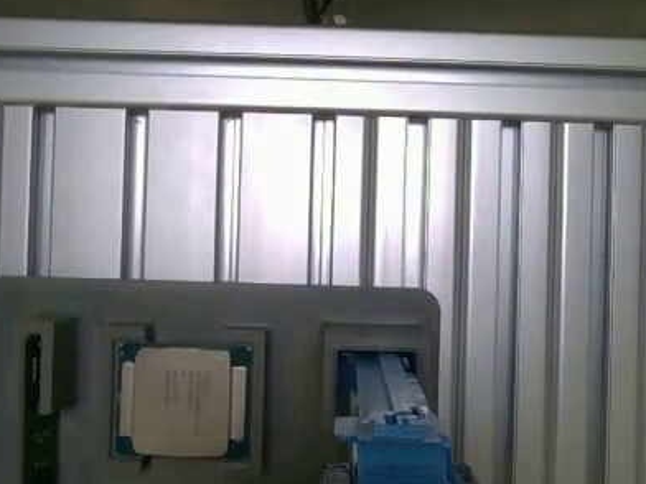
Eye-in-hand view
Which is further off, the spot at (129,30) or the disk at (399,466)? The spot at (129,30)
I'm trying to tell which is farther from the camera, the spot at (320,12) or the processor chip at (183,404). The spot at (320,12)
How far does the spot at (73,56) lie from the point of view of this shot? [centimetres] Roughly 27.6 cm
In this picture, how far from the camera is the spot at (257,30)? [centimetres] Roughly 27.4 cm
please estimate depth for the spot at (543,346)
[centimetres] Roughly 27.3 cm
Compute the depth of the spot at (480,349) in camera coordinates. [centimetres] Roughly 27.3 cm
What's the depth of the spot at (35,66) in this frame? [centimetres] Roughly 27.6 cm
